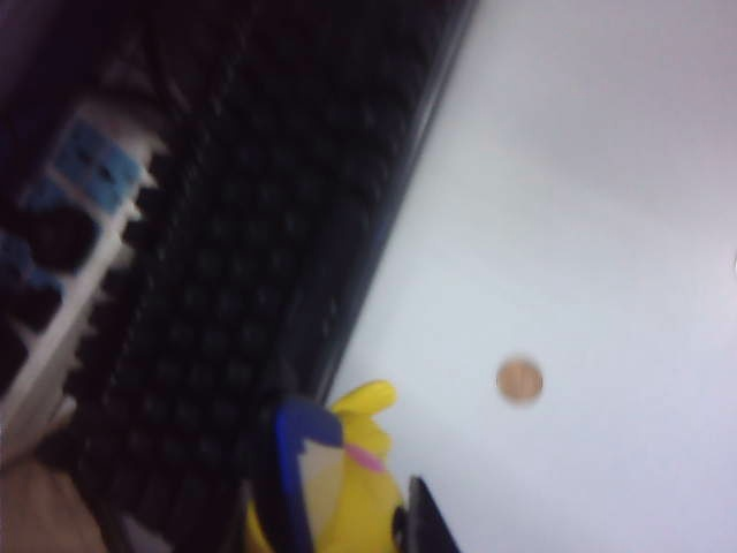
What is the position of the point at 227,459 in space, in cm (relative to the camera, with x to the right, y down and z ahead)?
(-7.1, 8.5, 24.7)

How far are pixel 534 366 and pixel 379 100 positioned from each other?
145mm

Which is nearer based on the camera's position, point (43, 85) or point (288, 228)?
point (288, 228)

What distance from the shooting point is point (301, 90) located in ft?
0.864

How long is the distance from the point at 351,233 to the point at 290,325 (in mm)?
52

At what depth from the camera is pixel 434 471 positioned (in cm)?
24.4

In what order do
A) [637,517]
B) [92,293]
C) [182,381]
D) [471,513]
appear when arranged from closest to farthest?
[637,517] < [471,513] < [182,381] < [92,293]

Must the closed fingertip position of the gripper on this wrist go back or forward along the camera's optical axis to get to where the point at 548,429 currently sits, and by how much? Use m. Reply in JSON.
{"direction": "forward", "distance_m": 0.135}

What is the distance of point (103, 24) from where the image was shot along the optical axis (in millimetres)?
320

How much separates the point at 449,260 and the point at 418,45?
4.14 inches

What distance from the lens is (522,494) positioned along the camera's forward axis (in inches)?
9.02

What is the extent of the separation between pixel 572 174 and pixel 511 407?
11.2 centimetres

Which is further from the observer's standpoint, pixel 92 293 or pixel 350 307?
pixel 92 293

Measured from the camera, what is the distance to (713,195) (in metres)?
0.225

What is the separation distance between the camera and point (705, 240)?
0.730 ft

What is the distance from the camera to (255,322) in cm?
25.0

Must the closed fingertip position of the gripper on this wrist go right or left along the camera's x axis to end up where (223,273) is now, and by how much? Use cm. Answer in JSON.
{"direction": "left", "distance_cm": 6.7}

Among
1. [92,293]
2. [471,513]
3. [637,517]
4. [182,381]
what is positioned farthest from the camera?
[92,293]

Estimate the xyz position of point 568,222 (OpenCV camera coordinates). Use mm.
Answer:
(88, -26, 244)

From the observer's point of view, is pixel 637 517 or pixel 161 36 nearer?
pixel 637 517

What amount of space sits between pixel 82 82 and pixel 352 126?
0.190 metres

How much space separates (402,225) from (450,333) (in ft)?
0.204

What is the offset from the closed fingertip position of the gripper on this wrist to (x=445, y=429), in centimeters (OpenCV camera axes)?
(4.1, 3.3, 15.1)

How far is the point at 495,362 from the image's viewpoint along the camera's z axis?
24.3cm

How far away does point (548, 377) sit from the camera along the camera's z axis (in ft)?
0.768

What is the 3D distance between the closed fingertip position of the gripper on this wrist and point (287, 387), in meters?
0.154

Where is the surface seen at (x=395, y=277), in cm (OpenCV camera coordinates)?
(0.9, 0.0, 26.9)
